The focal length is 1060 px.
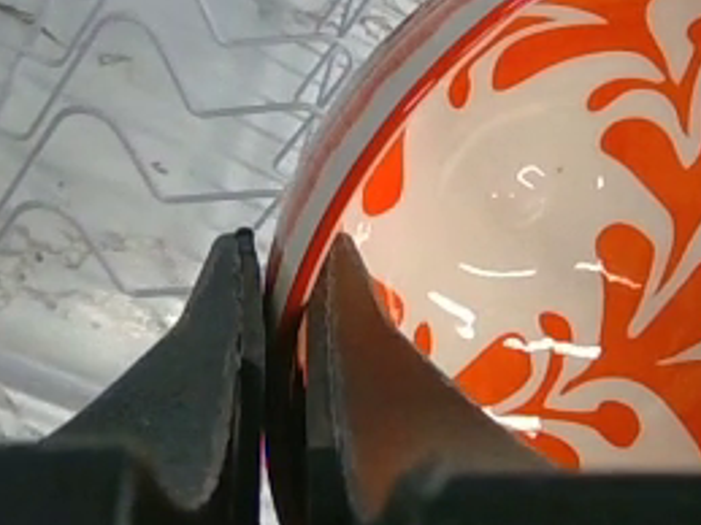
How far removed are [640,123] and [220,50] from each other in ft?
0.897

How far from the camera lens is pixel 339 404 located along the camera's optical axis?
0.291 ft

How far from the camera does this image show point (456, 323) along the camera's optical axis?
0.179 m

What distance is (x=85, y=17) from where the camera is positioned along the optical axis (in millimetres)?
394

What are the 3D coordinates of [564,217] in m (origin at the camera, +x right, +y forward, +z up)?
(0.036, 0.180, 0.008)

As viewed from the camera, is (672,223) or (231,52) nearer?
(672,223)

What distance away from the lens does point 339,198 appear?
11.3 cm

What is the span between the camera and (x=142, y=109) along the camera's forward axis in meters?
0.399

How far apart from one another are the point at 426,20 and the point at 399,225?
51 mm

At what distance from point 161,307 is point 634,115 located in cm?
25.0

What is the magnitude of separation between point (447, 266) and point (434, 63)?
0.223ft

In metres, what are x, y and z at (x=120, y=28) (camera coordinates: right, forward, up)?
(-0.089, 0.400, 0.091)

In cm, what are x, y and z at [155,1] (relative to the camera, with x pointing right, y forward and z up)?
(-7.7, 40.9, 10.4)

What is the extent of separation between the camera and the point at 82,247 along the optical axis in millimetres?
379

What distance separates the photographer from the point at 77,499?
3.6 centimetres

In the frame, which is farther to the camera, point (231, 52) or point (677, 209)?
point (231, 52)

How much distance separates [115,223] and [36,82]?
2.34 inches

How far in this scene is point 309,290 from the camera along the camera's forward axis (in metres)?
0.119

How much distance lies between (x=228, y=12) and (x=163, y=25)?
29 millimetres

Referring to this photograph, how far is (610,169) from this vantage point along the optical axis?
0.177m
